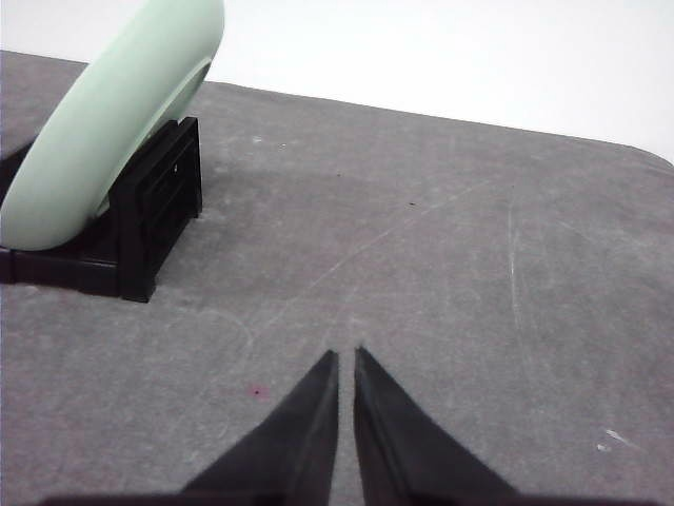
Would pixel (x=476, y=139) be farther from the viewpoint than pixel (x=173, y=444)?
Yes
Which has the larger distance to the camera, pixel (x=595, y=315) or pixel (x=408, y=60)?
Pixel (x=408, y=60)
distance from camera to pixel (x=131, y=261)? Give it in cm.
Approx. 28.2cm
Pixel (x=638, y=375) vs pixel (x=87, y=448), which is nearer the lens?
Pixel (x=87, y=448)
